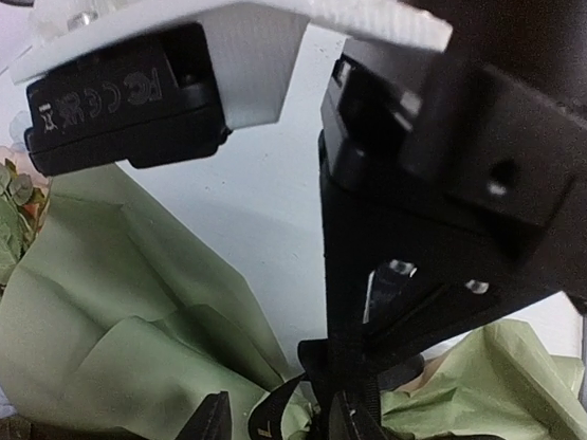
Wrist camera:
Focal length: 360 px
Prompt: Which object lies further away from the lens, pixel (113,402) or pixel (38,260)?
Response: Pixel (38,260)

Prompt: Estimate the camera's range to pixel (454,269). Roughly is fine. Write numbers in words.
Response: Three inches

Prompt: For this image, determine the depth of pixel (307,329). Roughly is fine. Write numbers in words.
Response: Eight inches

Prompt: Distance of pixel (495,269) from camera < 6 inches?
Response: Yes

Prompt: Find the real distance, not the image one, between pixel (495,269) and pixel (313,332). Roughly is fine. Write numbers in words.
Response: Six inches

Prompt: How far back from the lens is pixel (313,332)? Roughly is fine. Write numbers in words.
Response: Eight inches

